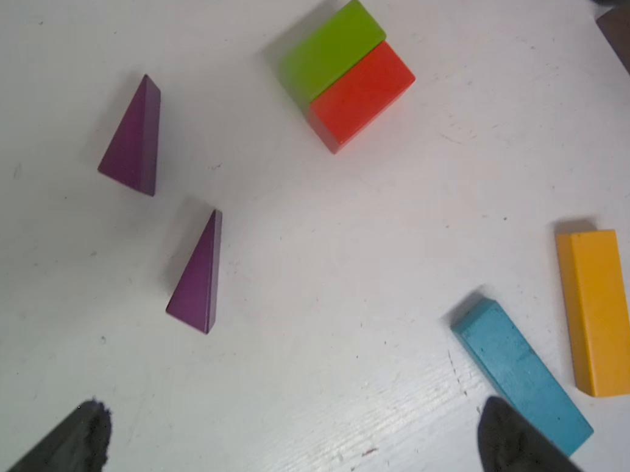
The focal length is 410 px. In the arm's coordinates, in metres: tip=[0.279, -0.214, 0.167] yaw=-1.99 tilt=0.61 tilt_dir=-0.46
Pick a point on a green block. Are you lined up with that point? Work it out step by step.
Green block: at (331, 51)
Going straight down, the gripper lands at: (288, 316)
Gap right in the image ≈ 0.024 m
Gap up in the image ≈ 0.144 m
Image right, in the arm's axes = (cos(yaw), sin(yaw)) = (cos(-1.99), sin(-1.99)) = (-0.407, -0.913)
Image up, in the arm's axes = (-sin(yaw), cos(yaw)) = (0.913, -0.407)
Move = gap right · image right + gap up · image up = 0.024 · (-0.407, -0.913) + 0.144 · (0.913, -0.407) = (0.122, -0.081) m
Goal = tip + move = (0.279, -0.214) + (0.122, -0.081) = (0.401, -0.295) m
Length of the move = √(0.122² + (-0.081)²) = 0.146 m
Lined up (within 0.02 m)? 0.146 ≥ 0.02, so no
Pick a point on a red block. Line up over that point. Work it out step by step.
Red block: at (376, 81)
Going straight down, the gripper lands at: (288, 316)
Gap right in the image ≈ 0.050 m
Gap up in the image ≈ 0.128 m
Image right, in the arm's axes = (cos(yaw), sin(yaw)) = (cos(-1.99), sin(-1.99)) = (-0.407, -0.913)
Image up, in the arm's axes = (-sin(yaw), cos(yaw)) = (0.913, -0.407)
Move = gap right · image right + gap up · image up = 0.050 · (-0.407, -0.913) + 0.128 · (0.913, -0.407) = (0.097, -0.098) m
Goal = tip + move = (0.279, -0.214) + (0.097, -0.098) = (0.376, -0.312) m
Length of the move = √(0.097² + (-0.098)²) = 0.138 m
Lined up before moving (within 0.02 m)? 0.138 ≥ 0.02, so no
